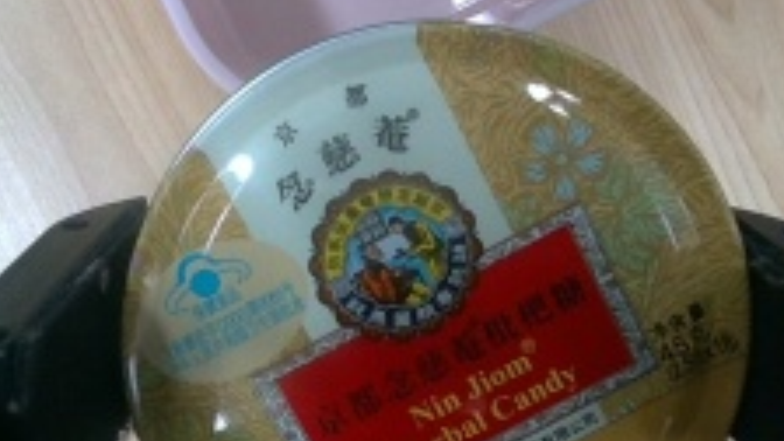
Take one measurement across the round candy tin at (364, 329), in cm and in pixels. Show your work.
True size ≈ 6.5 cm
Endpoints: (127, 329), (747, 329)
Apparent size = 747 − 127 = 620 px
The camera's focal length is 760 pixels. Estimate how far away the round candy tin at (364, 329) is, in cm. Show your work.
Depth = focal length × true size ÷ apparent size = 760 × 6.5 ÷ 620 = 8.0 cm
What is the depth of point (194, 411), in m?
0.078
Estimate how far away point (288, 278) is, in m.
0.076
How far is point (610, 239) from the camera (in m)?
0.077
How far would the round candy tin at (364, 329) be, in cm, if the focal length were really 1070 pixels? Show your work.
Depth = focal length × true size ÷ apparent size = 1070 × 6.5 ÷ 620 = 11.2 cm
